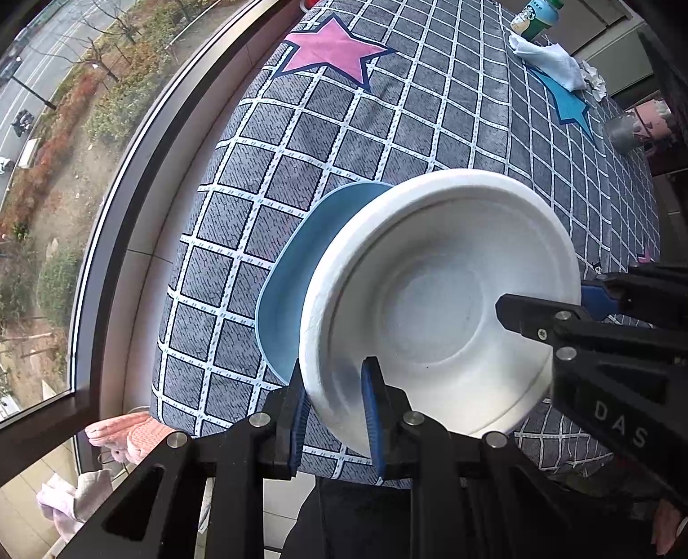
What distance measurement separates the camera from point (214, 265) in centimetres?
17.6

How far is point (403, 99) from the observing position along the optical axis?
0.677 feet

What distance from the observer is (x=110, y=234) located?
19.06 inches

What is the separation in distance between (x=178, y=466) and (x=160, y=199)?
0.77m

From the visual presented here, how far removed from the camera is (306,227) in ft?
0.58

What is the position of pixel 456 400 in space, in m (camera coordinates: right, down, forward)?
(0.070, 0.073, 0.148)

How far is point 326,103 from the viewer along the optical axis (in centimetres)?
19.3

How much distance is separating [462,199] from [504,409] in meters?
0.12

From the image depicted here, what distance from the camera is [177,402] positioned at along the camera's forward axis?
169 mm

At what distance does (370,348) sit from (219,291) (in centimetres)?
10.8

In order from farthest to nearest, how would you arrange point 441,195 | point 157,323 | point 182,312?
point 157,323
point 182,312
point 441,195

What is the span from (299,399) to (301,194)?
0.467 ft

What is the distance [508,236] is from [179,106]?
77.2 centimetres

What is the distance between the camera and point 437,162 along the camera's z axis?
20.8 centimetres

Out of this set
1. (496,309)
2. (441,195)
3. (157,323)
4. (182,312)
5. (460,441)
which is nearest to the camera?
(460,441)

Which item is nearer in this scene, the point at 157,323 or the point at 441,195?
the point at 441,195

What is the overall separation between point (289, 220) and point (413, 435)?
0.514 ft

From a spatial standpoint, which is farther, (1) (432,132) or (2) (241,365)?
(1) (432,132)

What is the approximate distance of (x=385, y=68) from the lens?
205 millimetres

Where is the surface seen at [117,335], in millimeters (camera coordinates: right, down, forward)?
(-630, 145, 569)

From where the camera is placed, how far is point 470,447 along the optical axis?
6.5cm

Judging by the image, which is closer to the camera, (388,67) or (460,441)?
(460,441)

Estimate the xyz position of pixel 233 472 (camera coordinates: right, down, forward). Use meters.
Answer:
(-0.027, 0.047, 0.052)
